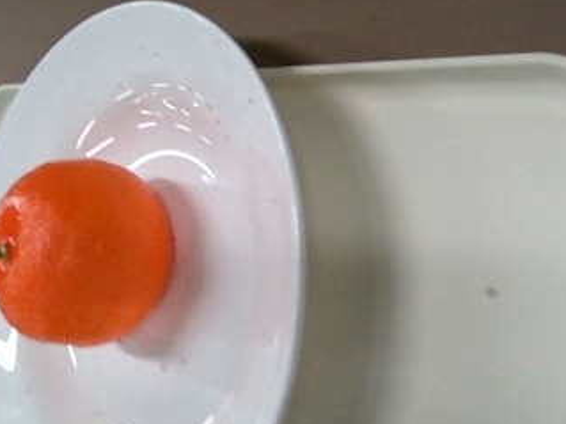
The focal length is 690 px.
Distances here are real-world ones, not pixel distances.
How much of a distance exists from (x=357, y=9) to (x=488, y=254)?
104 mm

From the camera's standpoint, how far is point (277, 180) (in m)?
0.219

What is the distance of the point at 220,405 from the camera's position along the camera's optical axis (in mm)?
263

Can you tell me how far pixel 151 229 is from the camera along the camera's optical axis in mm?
266

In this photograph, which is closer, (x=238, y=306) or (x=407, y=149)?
(x=407, y=149)

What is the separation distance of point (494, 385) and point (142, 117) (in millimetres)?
184

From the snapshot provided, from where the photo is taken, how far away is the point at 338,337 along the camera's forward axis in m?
0.232

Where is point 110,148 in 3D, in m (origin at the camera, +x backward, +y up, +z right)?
(-0.318, 0.029, -0.078)

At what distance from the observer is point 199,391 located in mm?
273

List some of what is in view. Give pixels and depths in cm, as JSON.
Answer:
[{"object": "white plate", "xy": [267, 190], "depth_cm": 23.2}, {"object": "cream bear-print tray", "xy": [497, 240], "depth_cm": 19.8}, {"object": "orange", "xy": [80, 251], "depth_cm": 24.9}]

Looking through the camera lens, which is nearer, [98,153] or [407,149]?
[407,149]

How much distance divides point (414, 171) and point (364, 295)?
4.4 centimetres

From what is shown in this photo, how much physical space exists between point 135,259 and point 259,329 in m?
0.054

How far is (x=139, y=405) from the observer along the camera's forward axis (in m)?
0.297

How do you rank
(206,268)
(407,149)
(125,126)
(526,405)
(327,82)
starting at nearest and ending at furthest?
(526,405), (407,149), (327,82), (206,268), (125,126)

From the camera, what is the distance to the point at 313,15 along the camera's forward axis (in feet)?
0.861

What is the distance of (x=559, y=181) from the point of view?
0.614 feet

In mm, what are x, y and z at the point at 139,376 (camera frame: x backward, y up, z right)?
(-300, -71, -61)
